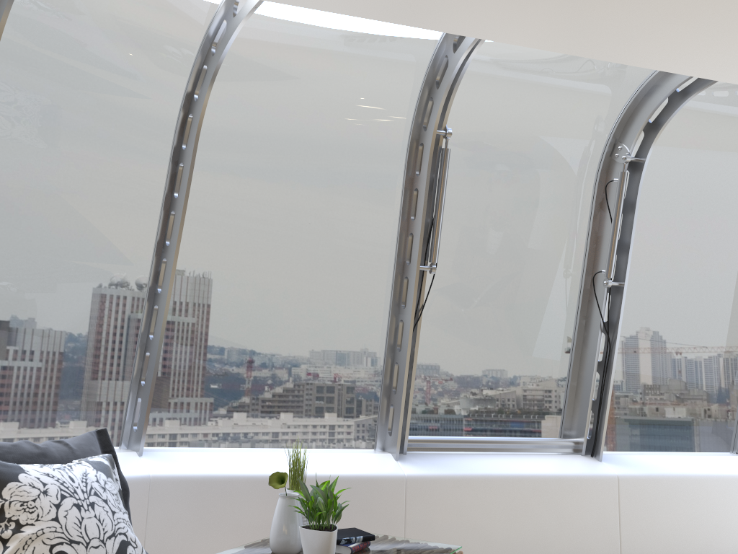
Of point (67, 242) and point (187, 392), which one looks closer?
point (67, 242)

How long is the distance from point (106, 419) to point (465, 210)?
2732 mm

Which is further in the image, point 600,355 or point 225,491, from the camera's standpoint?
point 600,355

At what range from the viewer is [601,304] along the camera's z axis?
460 centimetres

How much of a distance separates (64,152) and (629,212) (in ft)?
12.0

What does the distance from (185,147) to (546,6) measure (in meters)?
2.24

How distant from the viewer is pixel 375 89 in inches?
161

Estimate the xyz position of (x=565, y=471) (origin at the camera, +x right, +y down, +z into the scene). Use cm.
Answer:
(135, 133, 438)

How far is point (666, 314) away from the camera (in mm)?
4980

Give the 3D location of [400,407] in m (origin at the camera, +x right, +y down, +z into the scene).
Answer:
(0.21, 0.86, 4.22)

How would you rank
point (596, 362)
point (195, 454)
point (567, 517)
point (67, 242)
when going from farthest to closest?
point (596, 362), point (567, 517), point (195, 454), point (67, 242)

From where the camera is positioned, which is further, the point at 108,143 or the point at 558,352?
the point at 558,352

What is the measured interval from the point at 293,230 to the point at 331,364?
37.6 inches

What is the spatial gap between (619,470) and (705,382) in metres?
1.26

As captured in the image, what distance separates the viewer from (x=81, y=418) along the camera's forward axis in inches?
153

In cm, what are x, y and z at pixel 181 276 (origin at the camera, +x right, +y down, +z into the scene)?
(-120, 0, 409)

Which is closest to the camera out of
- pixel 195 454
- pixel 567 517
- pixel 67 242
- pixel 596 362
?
pixel 67 242

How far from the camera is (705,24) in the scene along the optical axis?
3.02m

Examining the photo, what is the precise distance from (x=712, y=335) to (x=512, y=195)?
2.09 metres

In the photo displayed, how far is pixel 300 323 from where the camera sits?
14.1 feet

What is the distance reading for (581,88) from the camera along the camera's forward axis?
13.9 ft

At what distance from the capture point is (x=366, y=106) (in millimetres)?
4148

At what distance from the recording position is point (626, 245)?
4502mm
